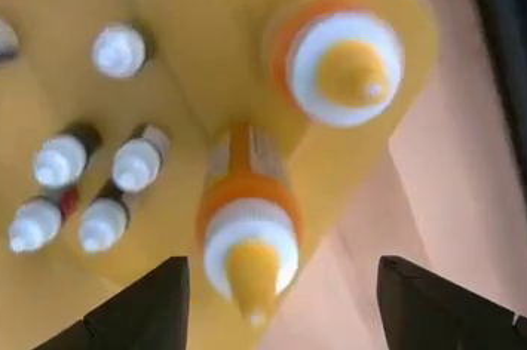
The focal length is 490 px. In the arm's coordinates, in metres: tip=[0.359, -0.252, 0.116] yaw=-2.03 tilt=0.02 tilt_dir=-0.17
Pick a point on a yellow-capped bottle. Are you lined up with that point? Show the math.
Yellow-capped bottle: at (248, 235)
Spot straight below the gripper: (286, 231)
Gap right in the image ~ -0.010 m
Gap up in the image ~ 0.000 m
Image right, in the arm's axes = (cos(yaw), sin(yaw)) = (cos(-2.03), sin(-2.03)) = (-0.443, -0.896)
Image up, in the arm's axes = (-sin(yaw), cos(yaw)) = (0.896, -0.443)
Move = gap right * image right + gap up * image up = -0.010 * (-0.443, -0.896) + 0.000 * (0.896, -0.443) = (0.004, 0.009) m
Goal = tip + move = (0.359, -0.252) + (0.004, 0.009) = (0.363, -0.243) m
Distance to move = sqrt(0.004**2 + 0.009**2) = 0.010 m
Lined up (within 0.02 m)? 0.010 < 0.02, so yes
